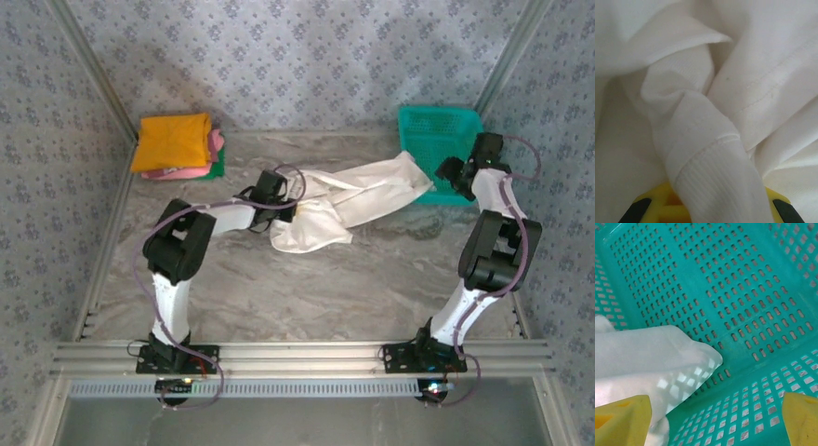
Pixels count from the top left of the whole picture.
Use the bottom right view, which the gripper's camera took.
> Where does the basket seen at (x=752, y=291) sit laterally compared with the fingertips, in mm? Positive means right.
+51
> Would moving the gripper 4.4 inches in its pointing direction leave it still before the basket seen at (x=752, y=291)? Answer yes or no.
yes
